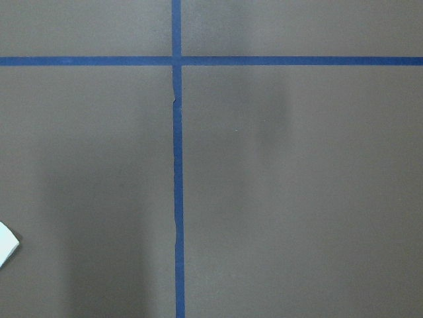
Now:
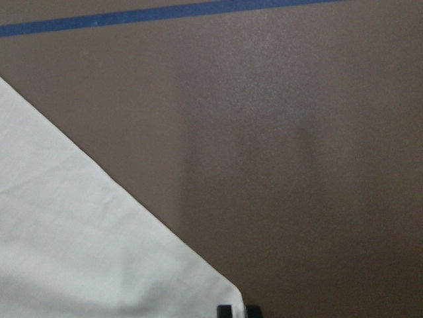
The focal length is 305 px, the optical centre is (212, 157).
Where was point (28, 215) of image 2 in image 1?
out of view
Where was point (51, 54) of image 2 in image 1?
out of view
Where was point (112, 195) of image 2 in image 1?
out of view
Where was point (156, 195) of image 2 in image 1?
out of view
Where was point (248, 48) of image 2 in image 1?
[11, 91]
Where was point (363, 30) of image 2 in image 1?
[77, 85]
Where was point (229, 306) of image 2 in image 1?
out of view
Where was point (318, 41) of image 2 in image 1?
[51, 90]
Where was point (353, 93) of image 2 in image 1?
[68, 124]
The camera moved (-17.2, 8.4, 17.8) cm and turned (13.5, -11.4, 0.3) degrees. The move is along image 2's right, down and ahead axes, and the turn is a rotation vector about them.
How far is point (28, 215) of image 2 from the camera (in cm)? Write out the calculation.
In image 1: out of view, so can't triangulate
Depth by eye ≈ 19.1 cm
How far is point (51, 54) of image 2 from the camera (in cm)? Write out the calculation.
In image 1: out of view, so can't triangulate
Depth by eye ≈ 21.9 cm
